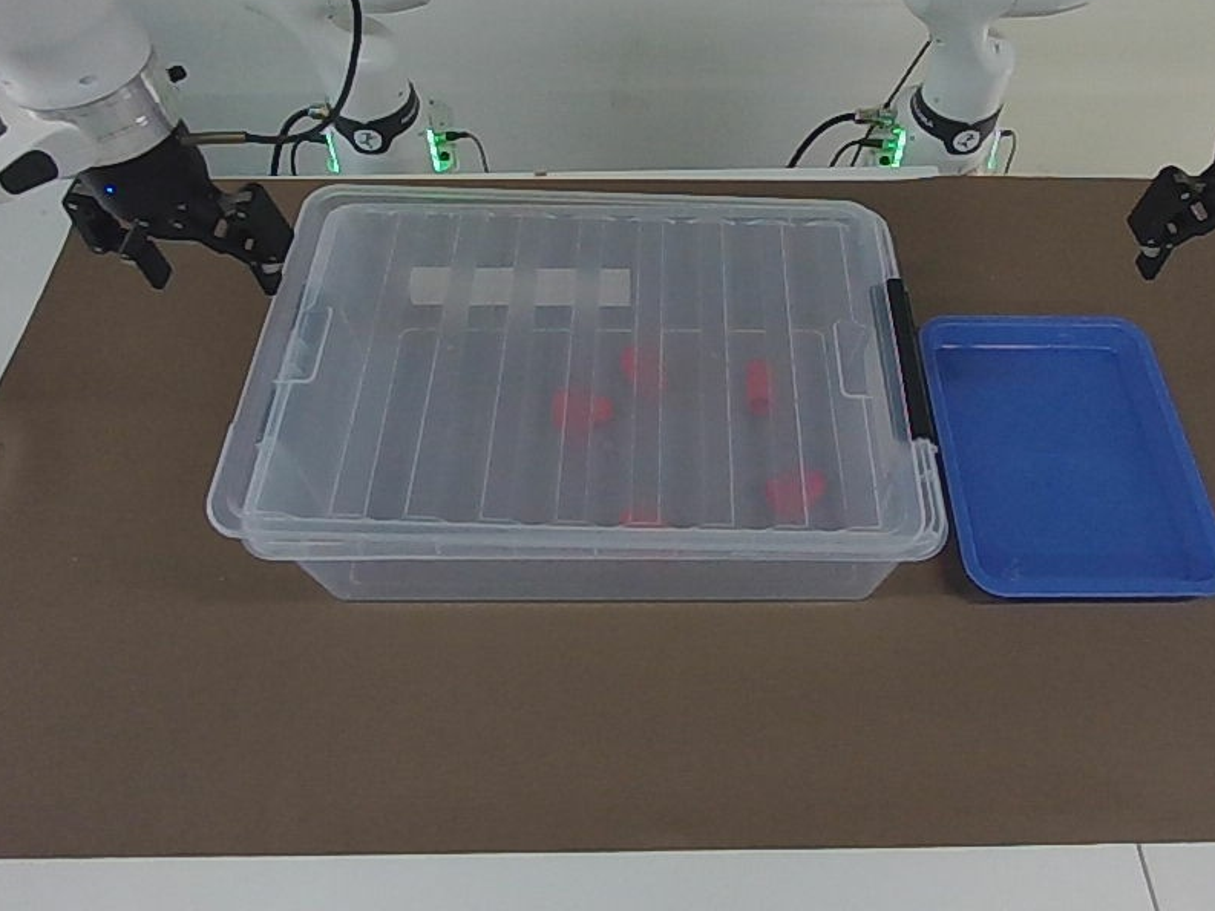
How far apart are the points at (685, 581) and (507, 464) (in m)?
0.236
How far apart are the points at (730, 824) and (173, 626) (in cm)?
54.5
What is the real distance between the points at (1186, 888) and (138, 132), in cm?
96.8
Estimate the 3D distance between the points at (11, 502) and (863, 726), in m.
0.867
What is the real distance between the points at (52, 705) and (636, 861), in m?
0.540
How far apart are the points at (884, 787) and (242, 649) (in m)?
0.597
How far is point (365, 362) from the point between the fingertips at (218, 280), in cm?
14.8
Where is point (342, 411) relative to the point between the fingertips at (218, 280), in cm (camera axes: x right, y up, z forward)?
7.2, -10.8, 7.7
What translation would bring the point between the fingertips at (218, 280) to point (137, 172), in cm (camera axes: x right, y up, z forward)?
1.9, 5.7, -14.8
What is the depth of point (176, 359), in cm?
106.5
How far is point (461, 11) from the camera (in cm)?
174.3
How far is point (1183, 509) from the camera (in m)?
0.961
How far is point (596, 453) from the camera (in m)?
0.802
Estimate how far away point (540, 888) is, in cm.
76.7
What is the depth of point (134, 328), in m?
1.088
